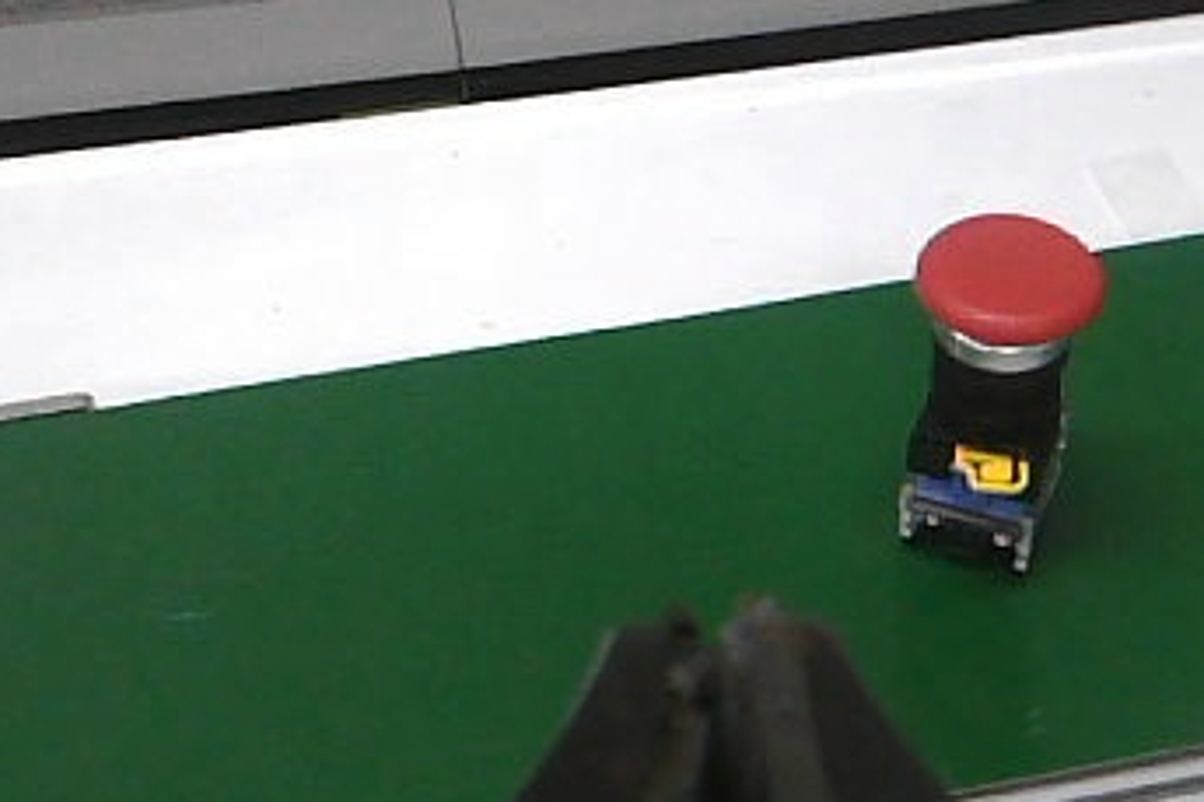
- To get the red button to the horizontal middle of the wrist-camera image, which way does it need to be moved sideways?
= left
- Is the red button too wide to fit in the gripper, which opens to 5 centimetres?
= No.
